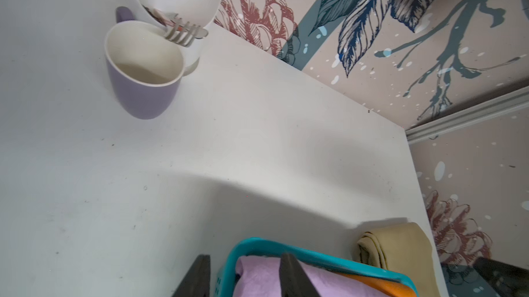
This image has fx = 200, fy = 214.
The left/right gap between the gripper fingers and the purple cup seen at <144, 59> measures fourteen centimetres left.
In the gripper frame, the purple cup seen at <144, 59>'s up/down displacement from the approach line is seven centimetres up.
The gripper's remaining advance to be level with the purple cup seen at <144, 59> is twenty-two centimetres.
